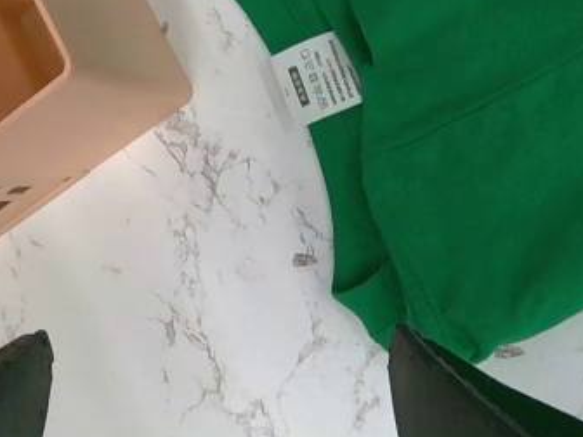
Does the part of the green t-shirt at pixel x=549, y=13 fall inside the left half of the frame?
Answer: no
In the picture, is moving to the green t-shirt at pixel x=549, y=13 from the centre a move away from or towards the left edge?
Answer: away from
